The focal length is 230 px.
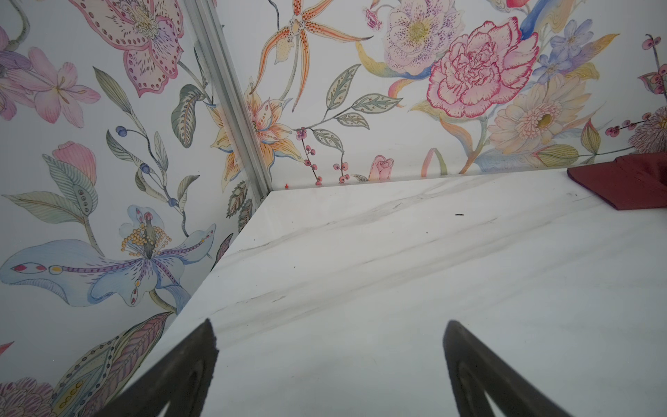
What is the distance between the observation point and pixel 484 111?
0.412 meters

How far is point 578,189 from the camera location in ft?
1.111

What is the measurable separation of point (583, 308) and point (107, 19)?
576mm

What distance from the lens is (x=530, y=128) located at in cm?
41.1

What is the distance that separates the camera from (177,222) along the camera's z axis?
1.174 ft

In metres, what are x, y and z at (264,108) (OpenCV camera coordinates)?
(-0.136, -0.183, 0.484)

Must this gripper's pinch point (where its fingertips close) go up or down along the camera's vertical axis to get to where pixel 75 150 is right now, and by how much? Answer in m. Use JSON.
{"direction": "up", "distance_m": 0.102}

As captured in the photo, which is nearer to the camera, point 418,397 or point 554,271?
point 418,397

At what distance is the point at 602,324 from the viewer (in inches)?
7.59

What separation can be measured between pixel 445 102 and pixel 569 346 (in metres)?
0.360

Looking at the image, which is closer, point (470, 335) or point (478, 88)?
point (470, 335)

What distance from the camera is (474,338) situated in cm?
8.1

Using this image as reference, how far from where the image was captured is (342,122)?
470mm

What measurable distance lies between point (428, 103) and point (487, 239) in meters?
0.249

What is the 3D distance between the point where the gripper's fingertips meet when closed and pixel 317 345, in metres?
0.149

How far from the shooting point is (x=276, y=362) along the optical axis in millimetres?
215

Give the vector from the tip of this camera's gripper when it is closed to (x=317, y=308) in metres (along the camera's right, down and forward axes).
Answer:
(-0.013, 0.057, 0.161)

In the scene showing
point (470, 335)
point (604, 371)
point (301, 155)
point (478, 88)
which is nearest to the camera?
point (470, 335)

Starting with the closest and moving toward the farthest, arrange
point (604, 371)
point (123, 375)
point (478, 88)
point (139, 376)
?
point (604, 371) → point (139, 376) → point (123, 375) → point (478, 88)

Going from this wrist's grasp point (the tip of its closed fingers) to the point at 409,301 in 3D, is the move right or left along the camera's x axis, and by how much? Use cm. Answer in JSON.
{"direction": "right", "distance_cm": 8.3}

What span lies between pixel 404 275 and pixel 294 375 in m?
0.148

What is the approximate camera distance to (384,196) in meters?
0.422

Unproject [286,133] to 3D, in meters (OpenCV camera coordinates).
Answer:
(-0.095, -0.139, 0.502)

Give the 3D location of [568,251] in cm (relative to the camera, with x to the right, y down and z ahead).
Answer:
(26.4, 5.0, 25.8)

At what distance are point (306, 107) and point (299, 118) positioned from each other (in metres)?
0.026

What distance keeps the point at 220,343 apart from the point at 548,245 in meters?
0.377
